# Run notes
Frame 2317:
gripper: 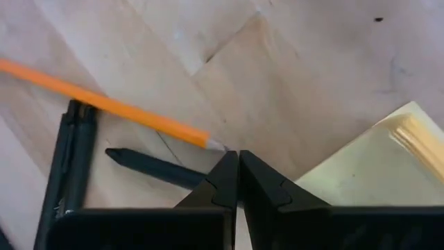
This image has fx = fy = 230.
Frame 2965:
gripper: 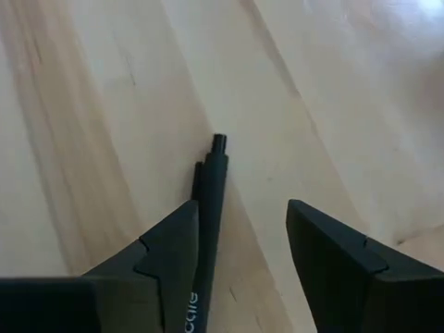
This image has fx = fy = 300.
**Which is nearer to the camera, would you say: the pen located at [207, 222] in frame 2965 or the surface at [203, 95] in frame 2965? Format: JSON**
{"value": "pen located at [207, 222] in frame 2965"}

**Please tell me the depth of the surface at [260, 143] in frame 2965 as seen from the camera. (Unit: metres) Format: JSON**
{"value_m": 0.14}

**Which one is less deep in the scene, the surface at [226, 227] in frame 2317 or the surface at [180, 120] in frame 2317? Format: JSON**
{"value": "surface at [226, 227] in frame 2317"}

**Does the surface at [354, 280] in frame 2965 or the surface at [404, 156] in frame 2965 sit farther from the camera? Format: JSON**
{"value": "surface at [404, 156] in frame 2965"}

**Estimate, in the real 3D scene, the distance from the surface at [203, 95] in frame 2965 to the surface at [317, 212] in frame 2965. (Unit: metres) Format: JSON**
{"value_m": 0.08}

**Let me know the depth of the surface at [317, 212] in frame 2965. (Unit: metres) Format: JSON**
{"value_m": 0.09}

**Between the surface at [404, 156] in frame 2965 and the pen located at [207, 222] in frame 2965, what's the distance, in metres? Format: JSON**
{"value_m": 0.10}

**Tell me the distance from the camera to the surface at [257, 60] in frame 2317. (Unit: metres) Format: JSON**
{"value_m": 0.10}

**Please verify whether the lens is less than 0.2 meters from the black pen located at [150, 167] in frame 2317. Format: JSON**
{"value": true}

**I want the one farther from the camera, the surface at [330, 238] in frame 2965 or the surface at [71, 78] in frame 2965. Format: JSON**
{"value": "surface at [71, 78] in frame 2965"}

